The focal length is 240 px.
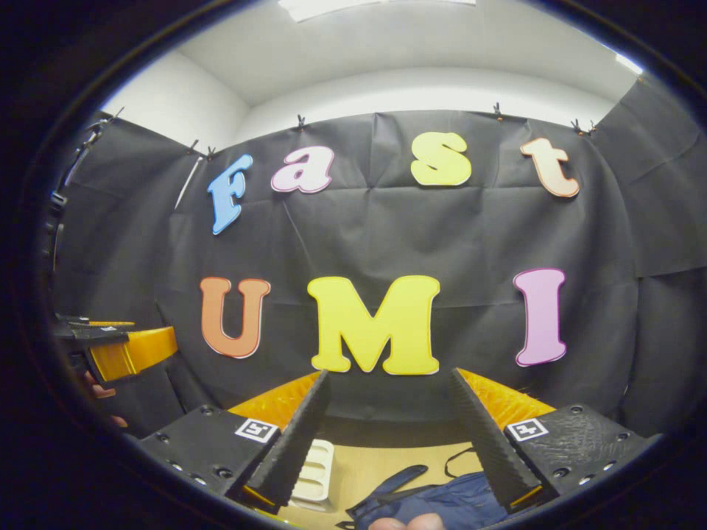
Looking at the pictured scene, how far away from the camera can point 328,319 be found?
24.88 inches

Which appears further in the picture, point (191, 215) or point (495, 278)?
point (191, 215)

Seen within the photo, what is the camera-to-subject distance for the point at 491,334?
0.513 m

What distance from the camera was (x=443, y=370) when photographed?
1.735ft

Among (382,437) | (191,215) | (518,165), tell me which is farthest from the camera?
(191,215)

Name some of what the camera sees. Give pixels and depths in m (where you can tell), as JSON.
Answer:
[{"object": "cream bookshelf", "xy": [317, 464], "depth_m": 0.340}, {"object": "blue schoolbag", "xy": [437, 496]}, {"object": "wooden table", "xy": [389, 460], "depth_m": 0.509}]

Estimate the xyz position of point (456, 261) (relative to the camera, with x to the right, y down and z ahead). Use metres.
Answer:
(0.268, -0.015, 0.597)

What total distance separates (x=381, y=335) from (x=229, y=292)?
0.517 meters

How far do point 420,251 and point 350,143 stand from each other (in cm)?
51.4

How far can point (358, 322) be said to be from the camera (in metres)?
0.611

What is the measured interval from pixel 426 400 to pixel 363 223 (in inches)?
22.86

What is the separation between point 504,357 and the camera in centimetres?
48.8

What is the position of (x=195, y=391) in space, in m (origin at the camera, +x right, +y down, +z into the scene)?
(-0.663, 0.533, 0.678)

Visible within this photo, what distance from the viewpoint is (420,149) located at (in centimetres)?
70.2

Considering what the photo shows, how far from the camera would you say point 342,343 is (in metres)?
0.616

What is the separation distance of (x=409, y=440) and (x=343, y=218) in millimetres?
758

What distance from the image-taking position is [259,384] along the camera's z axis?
62.8cm

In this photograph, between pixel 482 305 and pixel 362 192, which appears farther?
pixel 362 192
